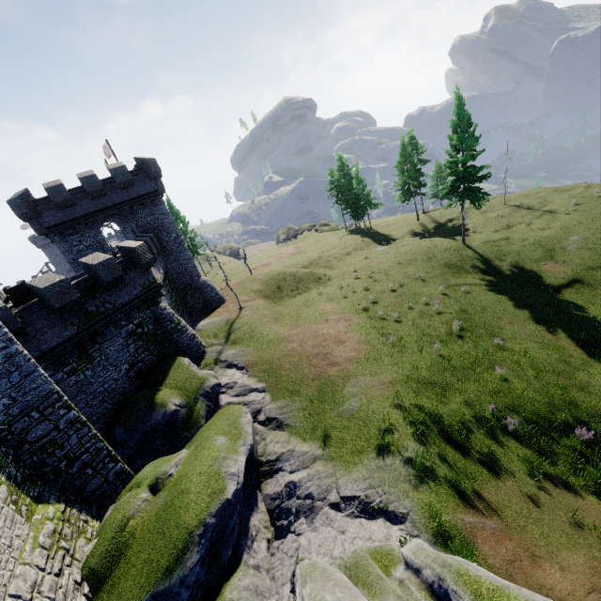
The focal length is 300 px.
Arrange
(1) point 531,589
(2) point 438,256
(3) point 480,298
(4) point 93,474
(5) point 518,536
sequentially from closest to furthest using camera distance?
(1) point 531,589, (5) point 518,536, (4) point 93,474, (3) point 480,298, (2) point 438,256

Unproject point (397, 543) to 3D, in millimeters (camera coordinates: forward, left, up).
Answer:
(9430, -3050, -7617)

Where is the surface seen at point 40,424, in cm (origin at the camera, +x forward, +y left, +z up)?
(1251, 1081, -518)

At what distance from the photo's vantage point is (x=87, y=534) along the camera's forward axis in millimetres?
12125

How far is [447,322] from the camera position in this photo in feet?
72.8

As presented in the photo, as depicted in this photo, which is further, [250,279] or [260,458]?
[250,279]

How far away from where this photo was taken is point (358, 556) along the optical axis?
20.9 feet

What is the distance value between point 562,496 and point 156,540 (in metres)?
15.2

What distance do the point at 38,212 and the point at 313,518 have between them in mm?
29746

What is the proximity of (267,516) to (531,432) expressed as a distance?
13.0m

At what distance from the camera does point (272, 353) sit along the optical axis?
22.3 m

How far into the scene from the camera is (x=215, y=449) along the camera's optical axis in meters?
14.1

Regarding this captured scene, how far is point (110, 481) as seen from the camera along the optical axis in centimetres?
1460

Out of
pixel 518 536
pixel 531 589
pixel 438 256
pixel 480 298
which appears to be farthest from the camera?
pixel 438 256

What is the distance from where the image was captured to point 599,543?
393 inches

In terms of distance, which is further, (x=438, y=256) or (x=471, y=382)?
(x=438, y=256)

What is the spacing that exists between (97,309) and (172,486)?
1217 centimetres

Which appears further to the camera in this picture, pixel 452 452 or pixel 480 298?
pixel 480 298

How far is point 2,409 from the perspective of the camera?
1155 centimetres

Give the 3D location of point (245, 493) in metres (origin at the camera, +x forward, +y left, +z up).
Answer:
(14.25, 2.61, -9.15)

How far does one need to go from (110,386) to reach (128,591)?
41.8 feet

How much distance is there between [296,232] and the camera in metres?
76.4

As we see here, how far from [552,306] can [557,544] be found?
19216 mm
